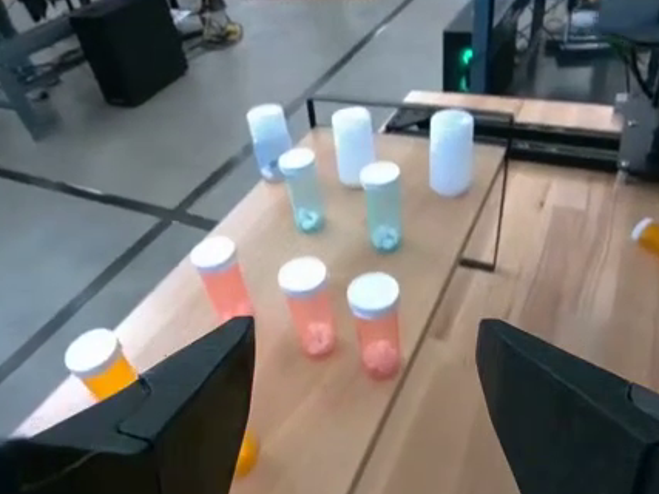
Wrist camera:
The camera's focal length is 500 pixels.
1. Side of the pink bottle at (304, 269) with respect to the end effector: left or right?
left
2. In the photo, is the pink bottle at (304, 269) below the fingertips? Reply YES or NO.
NO
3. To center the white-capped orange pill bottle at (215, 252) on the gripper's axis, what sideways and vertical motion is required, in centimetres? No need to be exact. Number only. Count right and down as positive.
[-8, 4]
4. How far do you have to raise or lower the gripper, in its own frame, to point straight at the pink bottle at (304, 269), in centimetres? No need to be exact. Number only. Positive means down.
4
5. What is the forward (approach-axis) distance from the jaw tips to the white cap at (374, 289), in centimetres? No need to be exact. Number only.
14
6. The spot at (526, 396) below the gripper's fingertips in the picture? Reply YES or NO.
YES
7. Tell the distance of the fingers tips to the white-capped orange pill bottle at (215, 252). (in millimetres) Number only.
203
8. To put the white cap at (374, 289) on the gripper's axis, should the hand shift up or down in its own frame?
down
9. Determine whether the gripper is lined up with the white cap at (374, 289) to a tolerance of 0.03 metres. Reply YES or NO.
NO
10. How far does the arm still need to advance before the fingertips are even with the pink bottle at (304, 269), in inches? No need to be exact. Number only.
6
